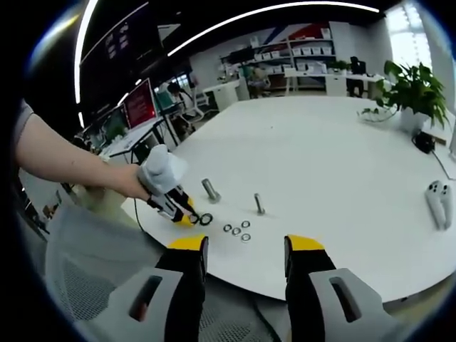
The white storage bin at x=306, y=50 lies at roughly 3550 mm from the camera.
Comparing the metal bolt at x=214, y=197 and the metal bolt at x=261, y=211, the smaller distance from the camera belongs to the metal bolt at x=261, y=211.
